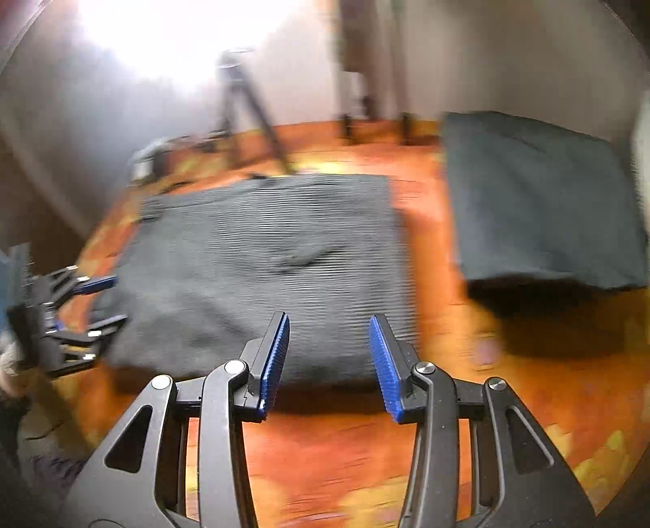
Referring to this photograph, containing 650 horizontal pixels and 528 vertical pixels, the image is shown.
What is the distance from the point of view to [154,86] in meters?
0.34

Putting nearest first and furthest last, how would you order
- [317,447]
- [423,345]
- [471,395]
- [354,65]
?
[471,395]
[317,447]
[423,345]
[354,65]

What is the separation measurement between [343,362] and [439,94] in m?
0.39

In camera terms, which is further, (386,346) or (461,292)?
(461,292)

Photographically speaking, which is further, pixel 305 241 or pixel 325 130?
pixel 325 130

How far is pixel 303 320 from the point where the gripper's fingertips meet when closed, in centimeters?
4.3

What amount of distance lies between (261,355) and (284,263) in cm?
14.1

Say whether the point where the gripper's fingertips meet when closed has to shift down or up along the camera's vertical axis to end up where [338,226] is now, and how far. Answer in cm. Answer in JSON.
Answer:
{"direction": "up", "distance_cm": 6.2}

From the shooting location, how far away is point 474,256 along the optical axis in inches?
5.81

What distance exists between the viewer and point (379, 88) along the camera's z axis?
318 millimetres

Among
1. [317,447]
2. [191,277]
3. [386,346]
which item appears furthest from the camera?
[191,277]

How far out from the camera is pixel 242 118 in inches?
16.15

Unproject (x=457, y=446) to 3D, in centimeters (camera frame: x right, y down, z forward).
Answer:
(3.2, 4.6, 4.2)

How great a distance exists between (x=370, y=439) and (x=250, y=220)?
0.756 feet

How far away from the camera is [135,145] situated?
489mm

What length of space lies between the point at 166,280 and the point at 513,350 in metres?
0.34

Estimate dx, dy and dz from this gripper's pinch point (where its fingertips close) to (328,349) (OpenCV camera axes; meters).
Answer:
(0.001, 0.021, 0.022)

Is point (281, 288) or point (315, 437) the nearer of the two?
point (315, 437)

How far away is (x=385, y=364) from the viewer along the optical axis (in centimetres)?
8.3

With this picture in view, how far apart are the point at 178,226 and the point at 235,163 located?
0.14 metres

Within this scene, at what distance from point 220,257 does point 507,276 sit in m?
0.25

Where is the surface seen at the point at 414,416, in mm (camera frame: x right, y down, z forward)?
(27, 47, 60)

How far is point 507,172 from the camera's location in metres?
0.17

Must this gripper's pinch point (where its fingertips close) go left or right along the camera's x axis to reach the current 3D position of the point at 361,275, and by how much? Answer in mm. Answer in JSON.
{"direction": "right", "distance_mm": 25}

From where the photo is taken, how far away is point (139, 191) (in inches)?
17.31

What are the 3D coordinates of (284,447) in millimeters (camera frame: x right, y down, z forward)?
(-29, 139, 143)

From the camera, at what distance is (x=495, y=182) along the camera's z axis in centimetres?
16.9
